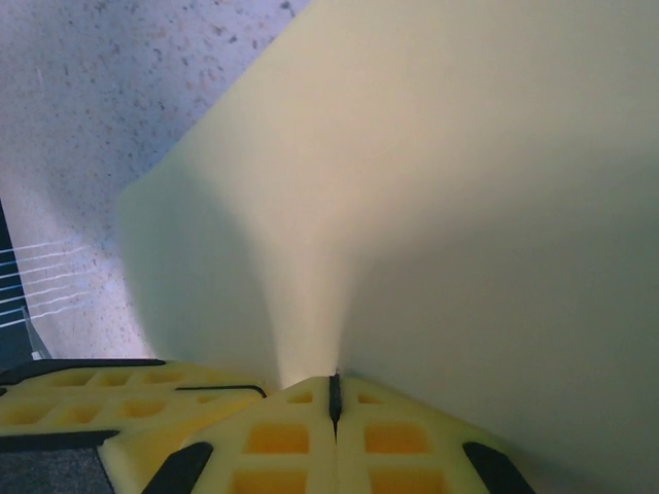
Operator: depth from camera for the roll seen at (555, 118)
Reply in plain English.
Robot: I can't see the roll here.
Operator: sheet visible? True or false?
Robot: true
